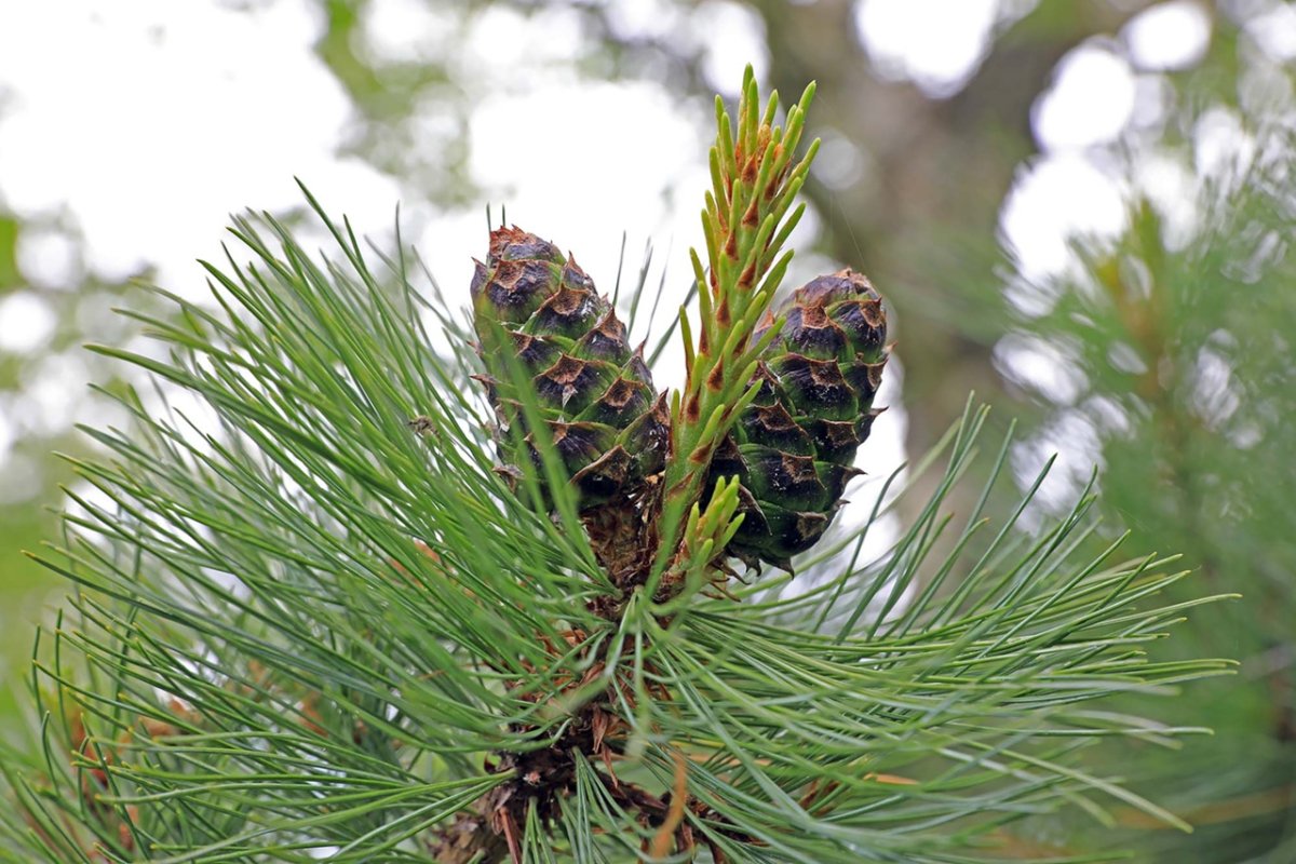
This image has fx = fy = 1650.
- For this image, determine the depth of the green pine cone near (x=805, y=417). (Unit: m)
- 0.300 meters
- What's the depth of the surface at (x=792, y=461) in this frame, in m?
- 0.298 meters
- How far is the surface at (x=862, y=386) from where the picture was taken, in m?
- 0.303 meters
- Measure how far the green pine cone near (x=805, y=417) and the surface at (x=862, y=386) are from each other. (Unit: m)
- 0.012 meters
